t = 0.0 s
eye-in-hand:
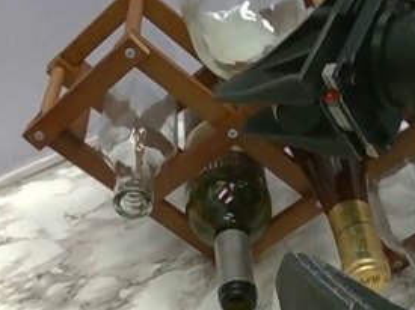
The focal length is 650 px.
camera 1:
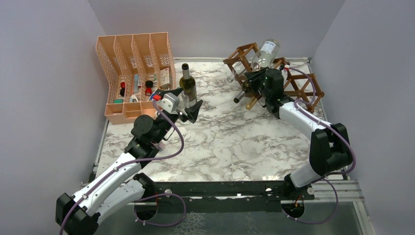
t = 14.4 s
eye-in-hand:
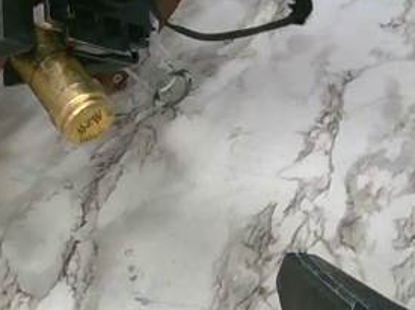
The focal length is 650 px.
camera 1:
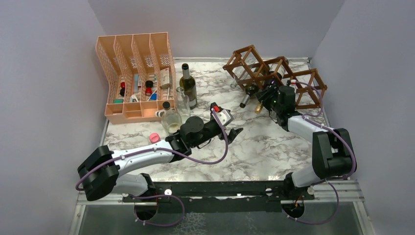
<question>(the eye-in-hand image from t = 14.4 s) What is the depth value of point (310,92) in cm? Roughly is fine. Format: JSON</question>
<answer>{"answer_cm": 51}</answer>
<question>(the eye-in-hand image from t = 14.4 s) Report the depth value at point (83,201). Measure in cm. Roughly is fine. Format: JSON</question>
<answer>{"answer_cm": 44}</answer>
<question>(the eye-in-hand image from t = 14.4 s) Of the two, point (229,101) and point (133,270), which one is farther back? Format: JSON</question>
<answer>{"answer": "point (229,101)"}</answer>
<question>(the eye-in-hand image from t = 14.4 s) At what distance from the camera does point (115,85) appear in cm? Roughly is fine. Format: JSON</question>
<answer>{"answer_cm": 46}</answer>
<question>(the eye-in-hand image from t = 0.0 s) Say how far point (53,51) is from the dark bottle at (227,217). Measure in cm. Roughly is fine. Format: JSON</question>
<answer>{"answer_cm": 31}</answer>
